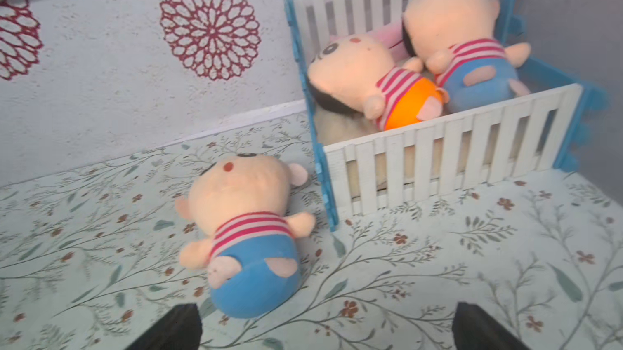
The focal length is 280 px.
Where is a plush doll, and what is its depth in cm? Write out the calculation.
Pixel: (237, 202)
Opposite edges: (240, 153), (254, 316)
Size in the image = sqrt((254 - 240)**2 + (316 - 153)**2) = 164 px
Physical size ~ 15.5 cm
Depth = focal length * physical size / size in the image = 280 * 15.5 / 164 = 26.5 cm
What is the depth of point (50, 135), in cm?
56.2
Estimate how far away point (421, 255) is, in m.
0.29
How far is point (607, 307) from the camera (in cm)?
22.5
